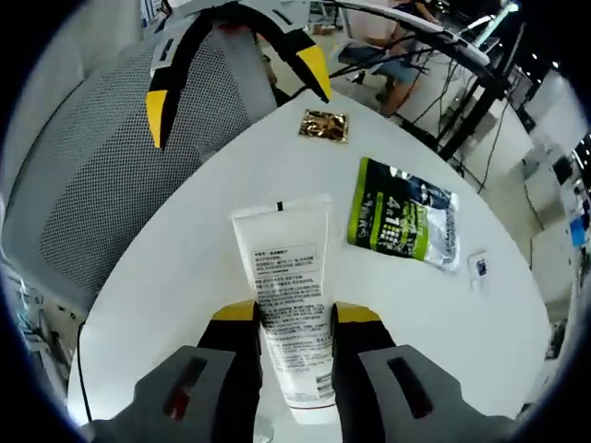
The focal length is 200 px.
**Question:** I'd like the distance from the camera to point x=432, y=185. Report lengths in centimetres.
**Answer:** It's roughly 21.6 centimetres from the lens.

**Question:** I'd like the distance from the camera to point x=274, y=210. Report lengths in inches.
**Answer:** About 4.0 inches from the camera.

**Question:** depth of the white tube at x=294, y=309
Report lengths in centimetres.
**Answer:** About 9.9 centimetres from the camera.

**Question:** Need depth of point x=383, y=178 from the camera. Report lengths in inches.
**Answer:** Somewhere near 8.4 inches.

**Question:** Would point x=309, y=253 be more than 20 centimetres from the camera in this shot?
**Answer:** no

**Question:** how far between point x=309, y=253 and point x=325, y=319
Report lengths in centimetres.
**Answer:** roughly 4.0 centimetres

